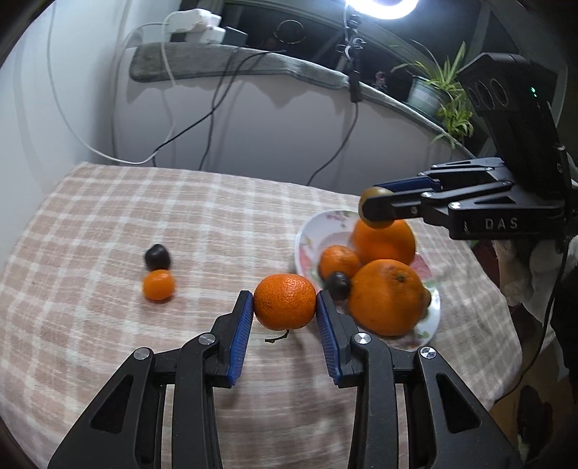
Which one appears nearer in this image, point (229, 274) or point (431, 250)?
point (229, 274)

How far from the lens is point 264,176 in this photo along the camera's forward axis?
1.643 feet

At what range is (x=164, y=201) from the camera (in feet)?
0.77

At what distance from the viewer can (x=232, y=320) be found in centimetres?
9.0

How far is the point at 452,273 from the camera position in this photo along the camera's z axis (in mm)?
301

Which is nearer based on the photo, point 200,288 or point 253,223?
point 200,288

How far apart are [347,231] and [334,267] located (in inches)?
3.09

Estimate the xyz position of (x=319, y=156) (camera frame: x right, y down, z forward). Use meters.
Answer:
(0.078, -0.188, 0.479)

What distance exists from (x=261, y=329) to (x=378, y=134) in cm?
48.5

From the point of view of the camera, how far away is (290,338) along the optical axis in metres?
0.17

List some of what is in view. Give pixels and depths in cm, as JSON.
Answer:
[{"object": "checked worktop", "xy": [108, 224], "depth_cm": 18.6}, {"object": "small mandarin", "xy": [158, 286], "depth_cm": 15.0}, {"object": "dark plum", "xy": [158, 255], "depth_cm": 16.7}, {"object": "tangerine", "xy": [284, 301], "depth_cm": 11.0}]

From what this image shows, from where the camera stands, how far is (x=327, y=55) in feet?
1.22

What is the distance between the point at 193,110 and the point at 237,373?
452mm

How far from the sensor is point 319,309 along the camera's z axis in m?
0.11

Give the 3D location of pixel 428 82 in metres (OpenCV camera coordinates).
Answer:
(0.373, -0.407, 0.376)

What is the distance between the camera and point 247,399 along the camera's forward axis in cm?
12.2

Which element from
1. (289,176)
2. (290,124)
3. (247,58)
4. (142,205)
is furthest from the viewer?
(289,176)

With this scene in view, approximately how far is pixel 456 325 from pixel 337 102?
1.479ft
